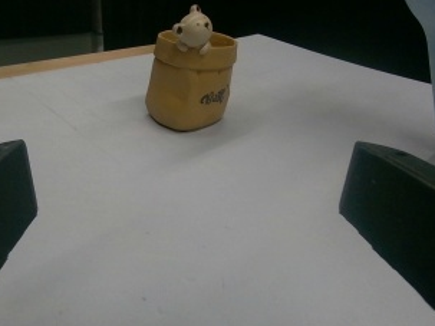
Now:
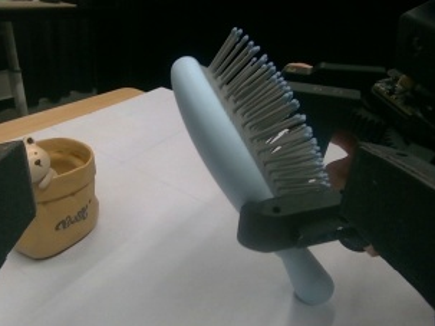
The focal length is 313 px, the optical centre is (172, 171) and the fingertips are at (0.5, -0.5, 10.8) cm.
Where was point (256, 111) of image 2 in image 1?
out of view
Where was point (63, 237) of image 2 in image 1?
[203, 113]
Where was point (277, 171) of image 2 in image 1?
out of view
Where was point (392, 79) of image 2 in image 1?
out of view
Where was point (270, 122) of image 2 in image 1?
out of view
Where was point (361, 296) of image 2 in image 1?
out of view
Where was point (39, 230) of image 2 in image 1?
[187, 98]
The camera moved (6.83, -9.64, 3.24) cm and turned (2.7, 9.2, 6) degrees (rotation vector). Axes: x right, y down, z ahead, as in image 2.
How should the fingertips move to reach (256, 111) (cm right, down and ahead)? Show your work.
In image 1: out of view, so can't triangulate
Estimated depth: about 12.5 cm
Right of the camera = (x - centre x) * depth / focal length = (256 - 172) * 12.5 / 313 = 3.4 cm
Down from the camera = (y - centre y) * depth / focal length = (111 - 171) * 12.5 / 313 = -2.4 cm
Offset = (right, down, depth) - fingertips = (3.4, -2.4, 12.5) - (0.5, -0.5, 10.8) = (2.9, -1.9, 1.7) cm
Is that point where the fingertips would close? no
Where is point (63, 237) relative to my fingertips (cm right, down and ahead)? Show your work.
In image 1: (203, 113)
Lens distortion: small
With the camera's turn undone = (203, 113) rotated by (-2.7, -9.2, -6) degrees = (147, 128)
Disparity in y = 128 - 237 = -109 px
Pixels from centre = 128 - 171 = -43 px
Depth = (focal length * move down - pixels from centre * move ahead) / disparity = (313 * (-9.64) - (-43) * 3.24) / (-109) = (-3017.32 - (-139.32)) / (-109) = -2878 / (-109) = 26.4 cm
Right of the camera = (x - centre x) * depth / focal length = (63 - 172) * 26.4 / 313 = -9.2 cm
Down from the camera = (y - centre y) * depth / focal length = (237 - 171) * 26.4 / 313 = 5.6 cm
Offset = (right, down, depth) - fingertips = (-9.2, 5.6, 26.4) - (0.5, -0.5, 10.8) = (-9.7, 6.1, 15.6) cm
Is that point where the fingertips would close? no
